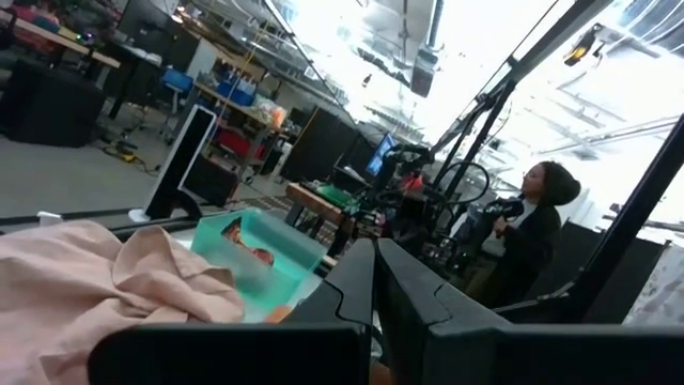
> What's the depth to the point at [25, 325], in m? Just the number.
0.29
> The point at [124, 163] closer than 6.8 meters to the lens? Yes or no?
Yes
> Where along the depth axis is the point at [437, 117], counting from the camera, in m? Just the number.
4.91
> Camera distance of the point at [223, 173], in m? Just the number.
3.81
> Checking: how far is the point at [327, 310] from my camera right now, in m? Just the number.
0.06
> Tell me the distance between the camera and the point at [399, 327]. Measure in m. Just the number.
0.08
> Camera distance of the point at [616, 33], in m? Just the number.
2.68
